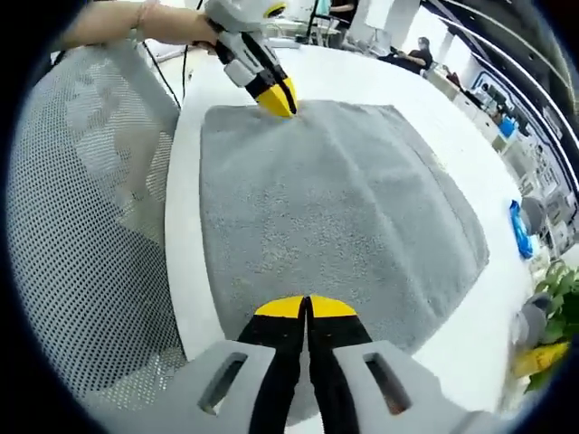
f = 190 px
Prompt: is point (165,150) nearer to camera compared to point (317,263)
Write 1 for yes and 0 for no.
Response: 0

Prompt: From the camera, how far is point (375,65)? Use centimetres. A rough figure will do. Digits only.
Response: 57

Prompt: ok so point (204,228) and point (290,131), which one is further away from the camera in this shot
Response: point (290,131)

